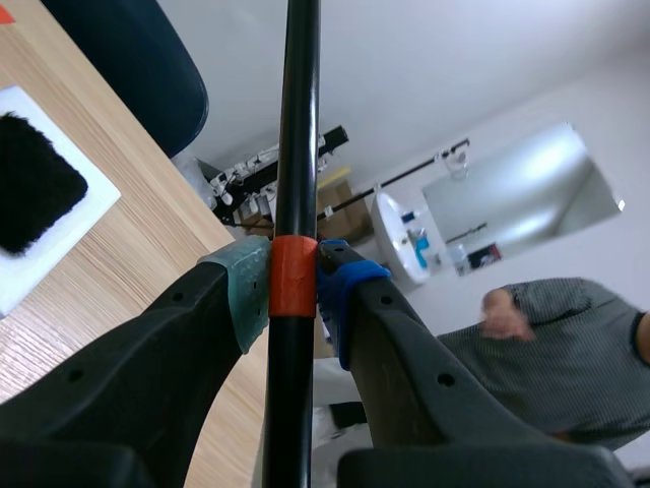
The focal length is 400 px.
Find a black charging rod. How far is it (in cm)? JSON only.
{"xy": [299, 131], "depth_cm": 11.9}
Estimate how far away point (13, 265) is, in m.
0.243
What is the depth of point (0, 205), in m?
0.247
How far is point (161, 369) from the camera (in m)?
0.070
